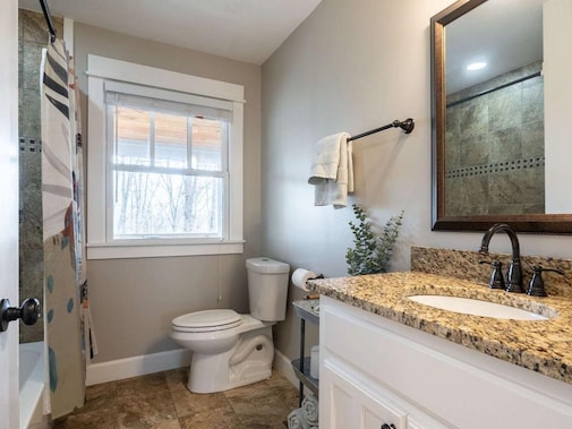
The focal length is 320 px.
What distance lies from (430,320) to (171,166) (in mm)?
2235

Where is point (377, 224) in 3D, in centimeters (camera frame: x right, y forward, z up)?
(44, 152, -5)

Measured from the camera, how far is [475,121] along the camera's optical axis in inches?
44.5

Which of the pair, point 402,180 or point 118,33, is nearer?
point 402,180

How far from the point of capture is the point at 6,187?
0.75 metres

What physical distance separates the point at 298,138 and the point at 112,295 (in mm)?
1695

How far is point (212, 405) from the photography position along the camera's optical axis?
1.92 metres

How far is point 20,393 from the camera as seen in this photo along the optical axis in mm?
1510

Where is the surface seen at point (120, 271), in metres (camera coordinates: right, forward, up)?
(-1.17, 2.29, -0.40)

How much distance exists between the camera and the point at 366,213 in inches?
62.6

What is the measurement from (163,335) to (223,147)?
1530 mm

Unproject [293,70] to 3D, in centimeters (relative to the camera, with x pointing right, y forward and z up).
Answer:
(6, 228, 102)

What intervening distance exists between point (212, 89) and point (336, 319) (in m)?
2.16

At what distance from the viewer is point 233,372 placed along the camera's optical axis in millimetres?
2171

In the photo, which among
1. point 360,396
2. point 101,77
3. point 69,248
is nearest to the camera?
point 360,396

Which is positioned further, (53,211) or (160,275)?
(160,275)

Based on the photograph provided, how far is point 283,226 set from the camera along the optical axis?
7.83 feet

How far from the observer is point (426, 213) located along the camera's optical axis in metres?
1.29

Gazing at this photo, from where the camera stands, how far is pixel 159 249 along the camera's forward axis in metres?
2.40

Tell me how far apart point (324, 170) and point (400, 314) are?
39.2 inches

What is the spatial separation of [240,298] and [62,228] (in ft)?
4.67

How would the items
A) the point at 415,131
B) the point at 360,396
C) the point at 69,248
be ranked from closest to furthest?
the point at 360,396, the point at 415,131, the point at 69,248

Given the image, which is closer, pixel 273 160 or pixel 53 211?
pixel 53 211
